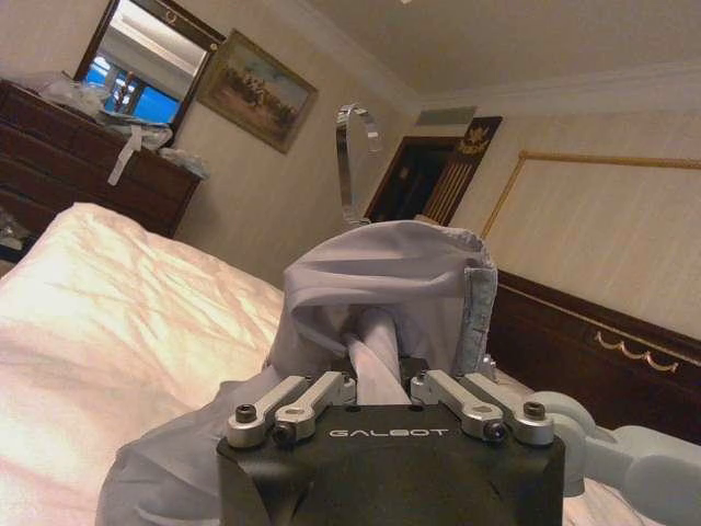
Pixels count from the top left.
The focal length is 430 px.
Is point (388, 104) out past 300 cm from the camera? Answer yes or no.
Yes.
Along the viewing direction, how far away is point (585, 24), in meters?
It's roughly 2.27 m from the lens.
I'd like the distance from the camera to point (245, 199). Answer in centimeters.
Point (245, 199) sits about 368 cm away.
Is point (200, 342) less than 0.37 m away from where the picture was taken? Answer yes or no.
No.
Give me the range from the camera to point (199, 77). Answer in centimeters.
About 323 cm.
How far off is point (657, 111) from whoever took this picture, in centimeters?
Roughly 226 cm.
